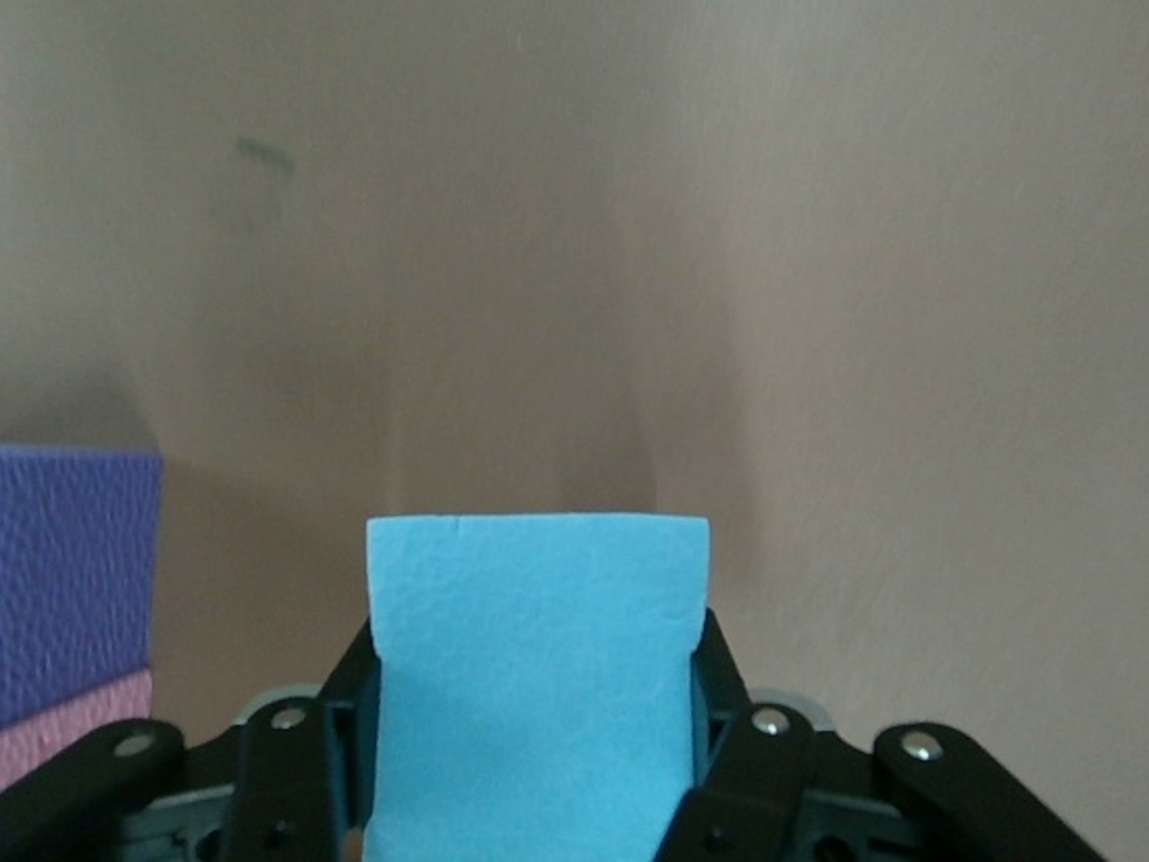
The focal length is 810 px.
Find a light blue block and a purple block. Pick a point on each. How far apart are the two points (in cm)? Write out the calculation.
Light blue block: at (535, 634), depth ~ 13.6 cm
Purple block: at (36, 534), depth ~ 18.2 cm
Gap in the image plane ~ 11.8 cm
Depth gap = 18.2 - 13.6 = 4.6 cm
Total distance = sqrt(gap in the image plane**2 + depth gap**2) = sqrt(11.8**2 + 4.6**2) = 12.7 cm
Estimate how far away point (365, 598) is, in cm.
21.8
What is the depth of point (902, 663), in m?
0.202
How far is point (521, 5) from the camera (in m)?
0.230
